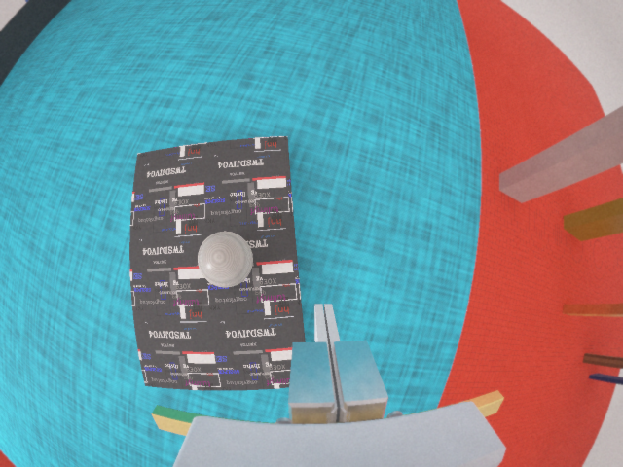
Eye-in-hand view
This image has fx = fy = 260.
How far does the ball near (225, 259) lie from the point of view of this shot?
168 mm
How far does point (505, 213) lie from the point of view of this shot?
1160 mm
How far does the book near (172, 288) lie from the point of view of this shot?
199 mm
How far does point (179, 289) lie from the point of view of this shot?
199 mm
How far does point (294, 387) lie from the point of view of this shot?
75 mm
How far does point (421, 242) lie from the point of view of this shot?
251 mm
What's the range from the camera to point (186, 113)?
245 mm
